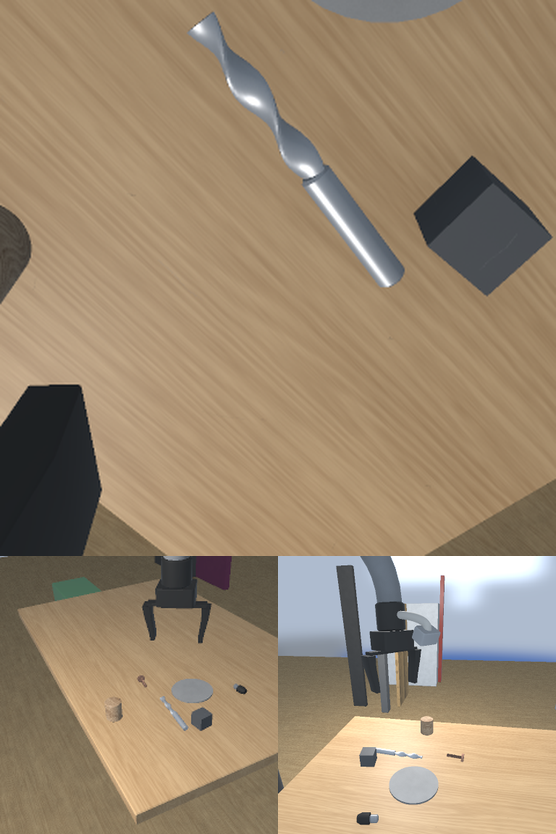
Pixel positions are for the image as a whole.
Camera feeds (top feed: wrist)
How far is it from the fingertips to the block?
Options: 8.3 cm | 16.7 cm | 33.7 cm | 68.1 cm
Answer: 16.7 cm
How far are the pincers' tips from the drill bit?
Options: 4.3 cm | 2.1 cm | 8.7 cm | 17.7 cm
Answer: 17.7 cm
